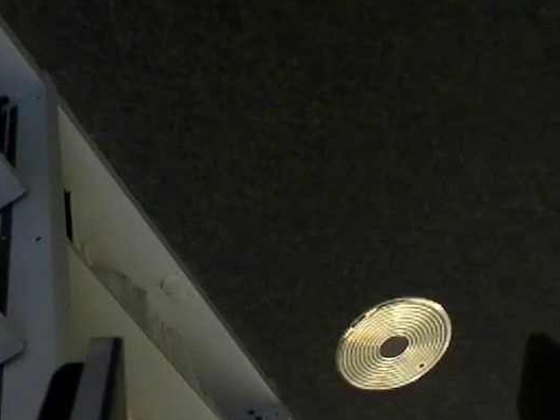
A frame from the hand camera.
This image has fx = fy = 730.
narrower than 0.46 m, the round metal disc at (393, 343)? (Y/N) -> Y
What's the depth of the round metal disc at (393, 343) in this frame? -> 1.93 m
